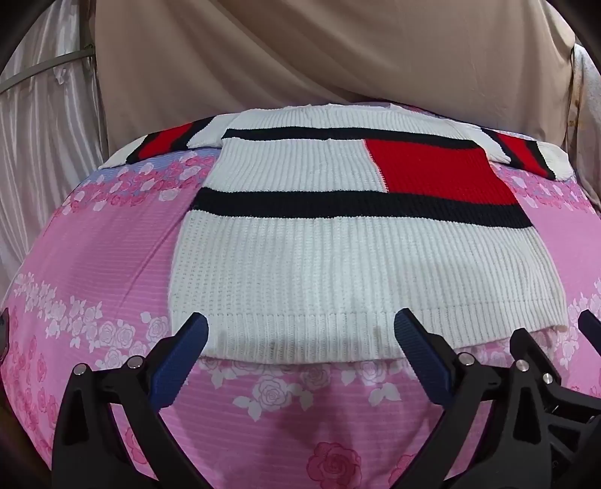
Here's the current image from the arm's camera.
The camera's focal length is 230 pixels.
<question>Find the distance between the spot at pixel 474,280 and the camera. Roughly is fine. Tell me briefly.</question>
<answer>Close to 6 in.</answer>
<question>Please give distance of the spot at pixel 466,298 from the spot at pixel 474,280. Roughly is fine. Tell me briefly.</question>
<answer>Looks like 1 in.</answer>
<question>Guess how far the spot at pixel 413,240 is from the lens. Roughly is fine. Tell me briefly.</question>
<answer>About 8 in.</answer>
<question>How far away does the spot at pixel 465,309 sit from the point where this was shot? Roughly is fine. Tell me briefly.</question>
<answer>6 in.</answer>
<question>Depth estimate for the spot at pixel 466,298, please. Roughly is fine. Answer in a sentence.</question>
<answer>The spot at pixel 466,298 sits about 6 in away.</answer>
